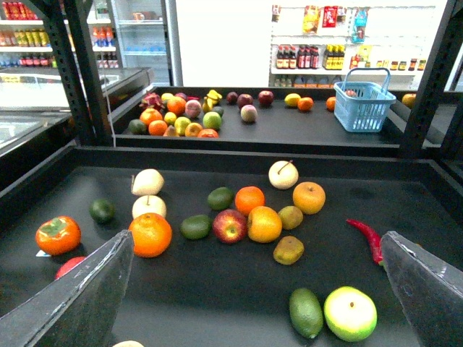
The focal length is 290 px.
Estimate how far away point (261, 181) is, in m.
0.942
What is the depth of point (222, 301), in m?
0.560
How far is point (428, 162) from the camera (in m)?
0.889
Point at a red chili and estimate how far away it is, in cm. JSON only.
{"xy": [373, 238], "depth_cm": 66.8}
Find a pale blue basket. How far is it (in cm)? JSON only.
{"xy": [362, 113], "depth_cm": 119.0}
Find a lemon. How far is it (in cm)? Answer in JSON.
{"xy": [291, 99], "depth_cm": 152.1}
